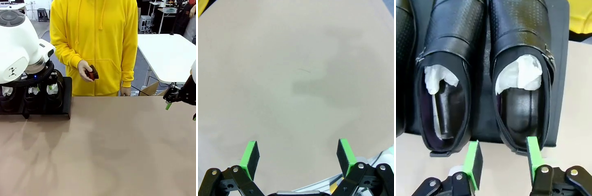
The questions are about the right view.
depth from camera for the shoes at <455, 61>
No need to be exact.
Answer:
7 in
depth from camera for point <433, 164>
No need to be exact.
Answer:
14 in
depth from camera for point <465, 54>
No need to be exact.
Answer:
8 in
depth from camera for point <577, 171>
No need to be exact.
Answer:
3 in
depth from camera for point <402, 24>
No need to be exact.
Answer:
9 in
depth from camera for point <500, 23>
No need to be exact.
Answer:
8 in
